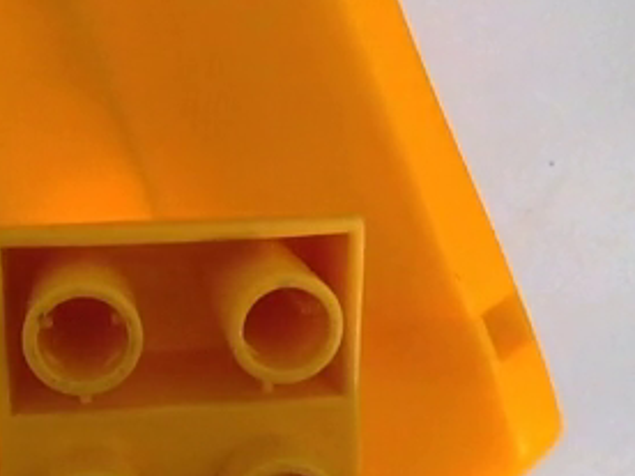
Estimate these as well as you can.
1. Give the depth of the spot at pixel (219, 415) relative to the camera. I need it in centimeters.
7.5 centimeters
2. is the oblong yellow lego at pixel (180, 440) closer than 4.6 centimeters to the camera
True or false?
false
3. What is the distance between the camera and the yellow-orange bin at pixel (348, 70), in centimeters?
11.4 centimeters
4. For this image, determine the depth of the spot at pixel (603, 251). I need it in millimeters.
241 millimeters
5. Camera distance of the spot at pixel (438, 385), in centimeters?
12.7 centimeters
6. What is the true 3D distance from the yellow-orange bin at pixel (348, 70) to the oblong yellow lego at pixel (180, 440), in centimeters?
5.7 centimeters
